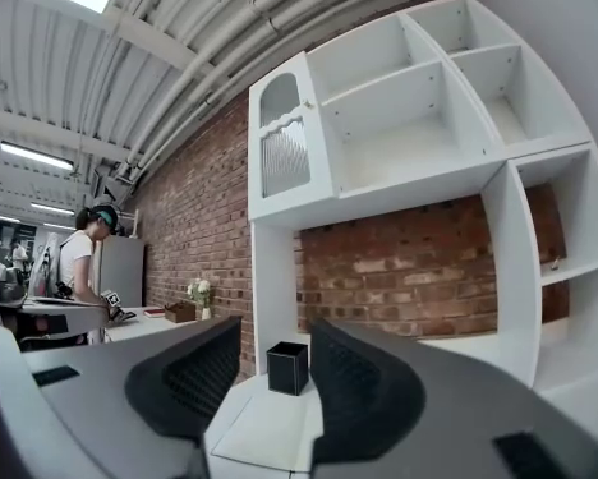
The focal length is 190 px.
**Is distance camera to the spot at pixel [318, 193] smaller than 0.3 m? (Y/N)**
N

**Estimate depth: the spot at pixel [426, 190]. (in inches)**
17.6 in

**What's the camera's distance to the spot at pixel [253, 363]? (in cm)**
91.7 cm

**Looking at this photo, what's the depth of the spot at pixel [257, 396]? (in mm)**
418 mm

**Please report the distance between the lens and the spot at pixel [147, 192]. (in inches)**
86.1 in

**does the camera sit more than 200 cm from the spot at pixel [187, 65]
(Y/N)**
N

